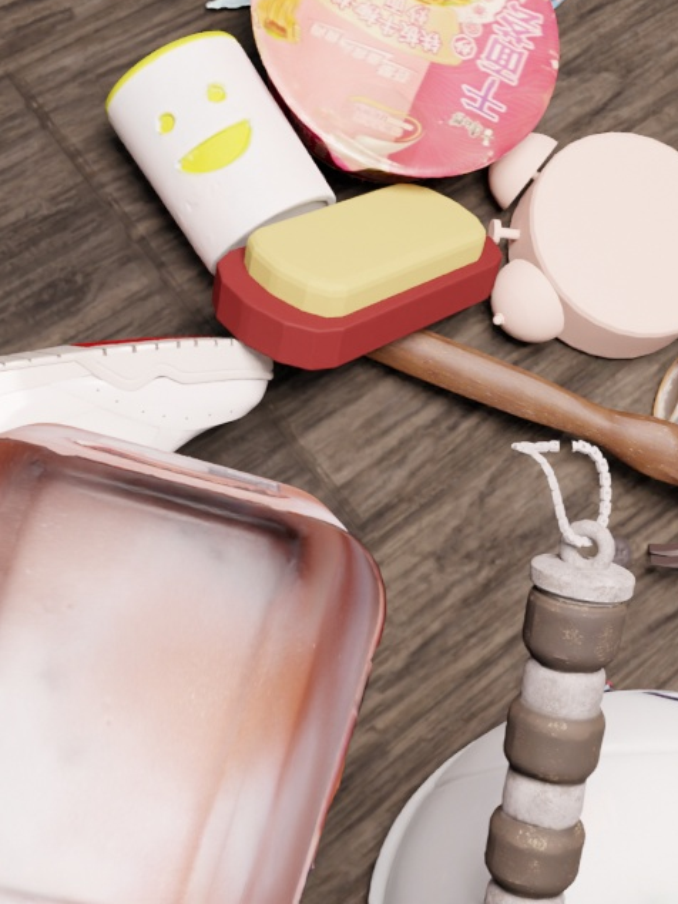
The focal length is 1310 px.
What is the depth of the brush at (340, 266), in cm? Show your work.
Edges: (225, 328), (477, 216)
Physical size across the line of sight ~ 14.7 cm
Size in the image = sqrt((477 - 225)**2 + (328 - 216)**2) = 276 px
Distance from the camera = focal length * physical size / size in the image = 1310 * 14.7 / 276 = 69.8 cm
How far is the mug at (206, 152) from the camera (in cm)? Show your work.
Edges: (154, 50), (264, 225)
Physical size across the line of sight ~ 11.3 cm
Size in the image = sqrt((264 - 154)**2 + (225 - 50)**2) = 207 px
Distance from the camera = focal length * physical size / size in the image = 1310 * 11.3 / 207 = 71.5 cm
